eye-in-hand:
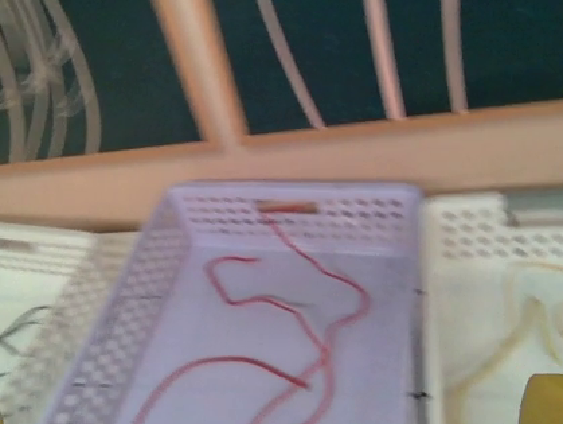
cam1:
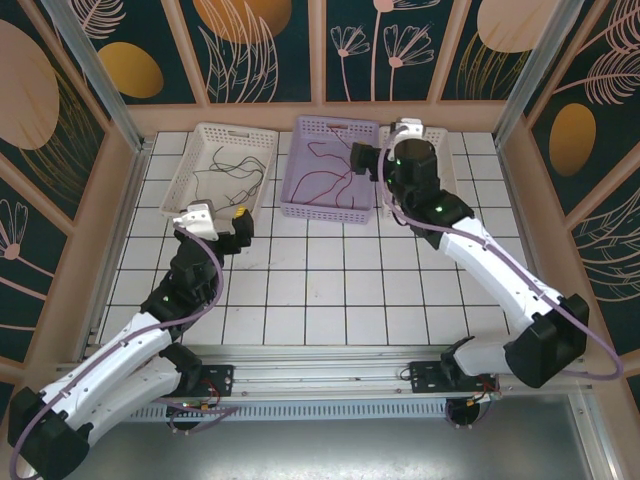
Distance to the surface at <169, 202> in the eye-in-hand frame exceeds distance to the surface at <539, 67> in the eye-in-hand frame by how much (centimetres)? ~8.6 centimetres
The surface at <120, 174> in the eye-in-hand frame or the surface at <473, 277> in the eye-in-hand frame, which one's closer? the surface at <473, 277> in the eye-in-hand frame
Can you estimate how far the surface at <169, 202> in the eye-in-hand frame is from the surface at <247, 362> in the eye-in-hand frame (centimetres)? ~18.0 centimetres
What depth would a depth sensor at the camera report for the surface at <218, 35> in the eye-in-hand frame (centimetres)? ~45.3 centimetres
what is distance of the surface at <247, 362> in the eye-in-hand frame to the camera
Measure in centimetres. ~46.9 centimetres
